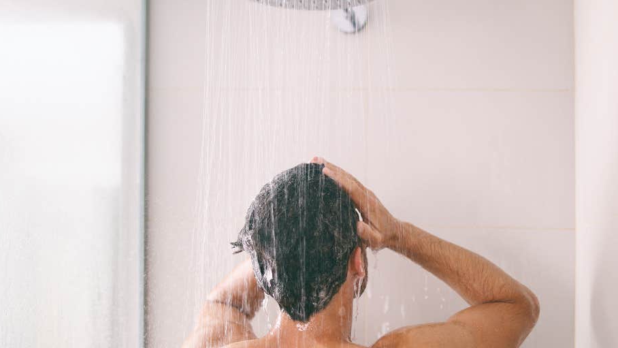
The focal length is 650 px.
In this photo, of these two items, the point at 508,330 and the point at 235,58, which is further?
the point at 235,58

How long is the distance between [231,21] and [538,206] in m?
0.71

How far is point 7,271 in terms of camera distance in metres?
0.87

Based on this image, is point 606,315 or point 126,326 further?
point 126,326

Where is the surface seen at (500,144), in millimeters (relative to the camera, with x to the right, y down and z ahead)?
(373, -57, 1276)

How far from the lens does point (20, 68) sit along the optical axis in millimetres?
919

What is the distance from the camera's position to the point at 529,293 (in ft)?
3.38

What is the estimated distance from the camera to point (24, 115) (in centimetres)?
93

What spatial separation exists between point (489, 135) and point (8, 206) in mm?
865

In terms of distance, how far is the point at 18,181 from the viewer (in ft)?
2.97

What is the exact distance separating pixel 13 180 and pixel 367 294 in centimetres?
70

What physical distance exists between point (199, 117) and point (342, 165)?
0.31 meters

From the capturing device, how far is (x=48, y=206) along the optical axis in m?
1.01

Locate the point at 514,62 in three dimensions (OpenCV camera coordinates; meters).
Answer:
(0.40, -0.22, 1.28)

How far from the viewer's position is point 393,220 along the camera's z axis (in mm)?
1046

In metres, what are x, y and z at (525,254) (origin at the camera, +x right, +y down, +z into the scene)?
(0.42, 0.15, 1.27)

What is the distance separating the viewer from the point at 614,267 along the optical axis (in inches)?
38.3

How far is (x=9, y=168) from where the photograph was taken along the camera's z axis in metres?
0.88

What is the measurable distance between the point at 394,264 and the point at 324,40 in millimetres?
467

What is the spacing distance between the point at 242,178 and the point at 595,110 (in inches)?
25.8

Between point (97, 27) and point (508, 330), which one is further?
point (97, 27)
